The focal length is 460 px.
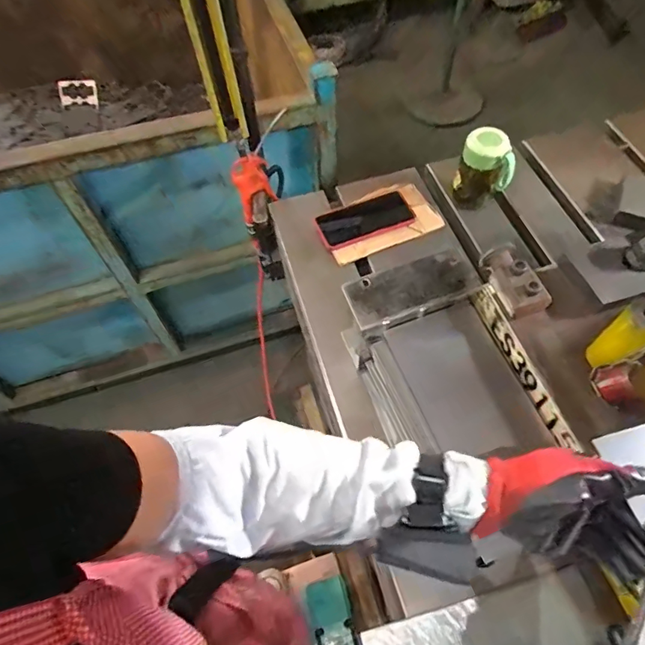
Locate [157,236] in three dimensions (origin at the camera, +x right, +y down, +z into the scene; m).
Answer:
(-0.439, -0.227, 1.229)

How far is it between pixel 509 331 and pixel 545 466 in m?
0.224

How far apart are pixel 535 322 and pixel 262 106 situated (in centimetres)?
71.9

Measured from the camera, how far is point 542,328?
21.49 inches

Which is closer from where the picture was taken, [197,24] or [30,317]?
[197,24]

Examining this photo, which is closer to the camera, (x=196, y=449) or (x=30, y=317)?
(x=196, y=449)

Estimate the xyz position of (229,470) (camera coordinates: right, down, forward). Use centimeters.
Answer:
(-6.9, 11.0, 34.3)

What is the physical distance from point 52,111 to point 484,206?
1665mm

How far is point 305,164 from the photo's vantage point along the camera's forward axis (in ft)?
3.596

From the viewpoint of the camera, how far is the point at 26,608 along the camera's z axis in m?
0.210

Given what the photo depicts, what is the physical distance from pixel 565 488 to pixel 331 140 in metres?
0.882

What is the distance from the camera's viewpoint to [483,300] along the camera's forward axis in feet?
1.935

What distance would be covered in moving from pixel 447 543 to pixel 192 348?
143.8 cm

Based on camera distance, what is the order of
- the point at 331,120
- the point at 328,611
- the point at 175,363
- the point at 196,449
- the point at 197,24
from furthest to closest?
the point at 175,363
the point at 328,611
the point at 331,120
the point at 197,24
the point at 196,449

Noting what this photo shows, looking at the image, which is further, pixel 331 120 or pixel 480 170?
pixel 331 120

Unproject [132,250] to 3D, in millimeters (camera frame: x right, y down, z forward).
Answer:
(-505, -192, 1232)

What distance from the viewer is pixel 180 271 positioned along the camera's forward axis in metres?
1.330

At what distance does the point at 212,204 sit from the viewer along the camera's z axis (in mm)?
1189

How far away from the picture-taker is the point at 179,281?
1.353 meters

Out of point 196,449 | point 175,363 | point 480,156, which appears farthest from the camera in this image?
point 175,363

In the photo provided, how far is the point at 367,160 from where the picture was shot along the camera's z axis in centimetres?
154.1

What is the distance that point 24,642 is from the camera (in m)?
0.201

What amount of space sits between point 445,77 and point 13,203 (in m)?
2.264
